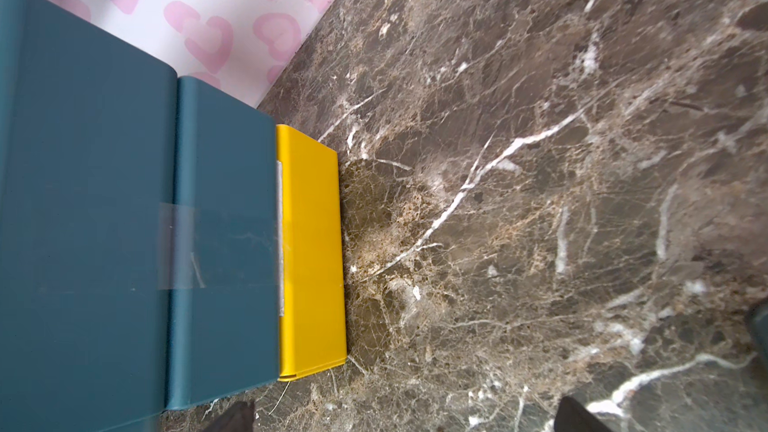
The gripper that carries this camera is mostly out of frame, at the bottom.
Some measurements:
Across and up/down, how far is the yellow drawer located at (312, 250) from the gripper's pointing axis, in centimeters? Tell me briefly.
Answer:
You'd move 7.9 centimetres to the left and 3.4 centimetres down.
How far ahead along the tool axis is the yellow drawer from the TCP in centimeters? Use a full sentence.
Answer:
The remaining forward travel before the fingers are even with the yellow drawer is 17.8 centimetres.
